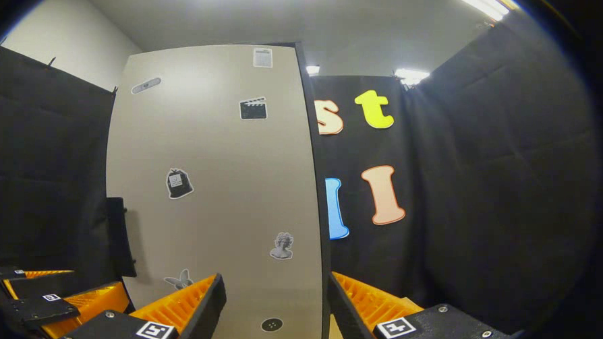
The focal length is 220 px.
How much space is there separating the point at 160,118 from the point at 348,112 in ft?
3.308

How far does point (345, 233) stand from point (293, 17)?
2123mm

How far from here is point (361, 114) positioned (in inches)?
44.21

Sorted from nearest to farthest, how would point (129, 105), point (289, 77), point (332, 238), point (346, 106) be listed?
point (129, 105), point (289, 77), point (332, 238), point (346, 106)

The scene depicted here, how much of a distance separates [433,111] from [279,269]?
3.678 feet

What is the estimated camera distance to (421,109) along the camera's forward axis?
1039 millimetres

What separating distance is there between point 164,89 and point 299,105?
23.7 cm

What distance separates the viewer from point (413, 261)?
0.877m

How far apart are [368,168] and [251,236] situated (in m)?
0.810

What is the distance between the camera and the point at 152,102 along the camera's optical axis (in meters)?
0.271

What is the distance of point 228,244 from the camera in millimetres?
285

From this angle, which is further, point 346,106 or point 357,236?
point 346,106

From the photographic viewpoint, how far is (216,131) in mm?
313

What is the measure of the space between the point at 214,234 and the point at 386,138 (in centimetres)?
102.0

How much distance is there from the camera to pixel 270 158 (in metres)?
0.330

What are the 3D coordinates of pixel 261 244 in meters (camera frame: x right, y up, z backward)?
(-0.058, -0.126, -0.298)

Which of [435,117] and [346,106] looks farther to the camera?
[346,106]

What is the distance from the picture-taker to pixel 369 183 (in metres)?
0.966

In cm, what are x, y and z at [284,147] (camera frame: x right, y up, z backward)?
(-2.7, 4.0, -34.0)

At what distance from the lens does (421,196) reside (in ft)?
3.164

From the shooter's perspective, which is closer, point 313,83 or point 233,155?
point 233,155

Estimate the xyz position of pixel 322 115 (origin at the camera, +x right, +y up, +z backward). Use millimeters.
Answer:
(112, 320, -1097)

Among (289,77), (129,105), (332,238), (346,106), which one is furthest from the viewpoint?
(346,106)
